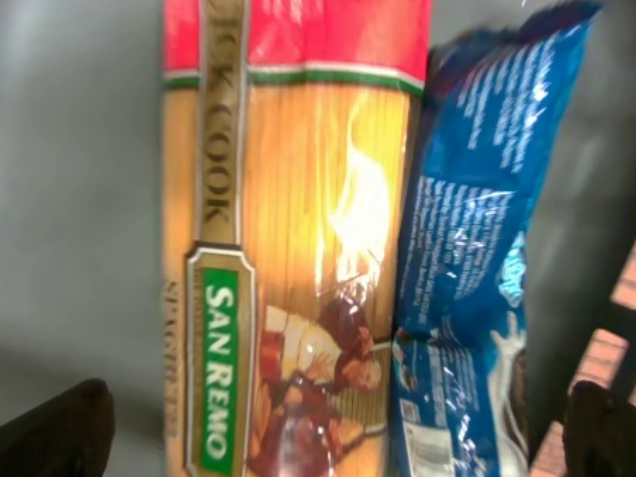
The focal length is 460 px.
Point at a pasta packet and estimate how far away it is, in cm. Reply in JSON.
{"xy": [294, 62], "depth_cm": 13.0}
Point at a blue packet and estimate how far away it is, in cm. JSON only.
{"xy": [504, 73], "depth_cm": 12.3}
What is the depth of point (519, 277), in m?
0.14
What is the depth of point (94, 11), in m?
0.15
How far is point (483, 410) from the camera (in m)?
0.14
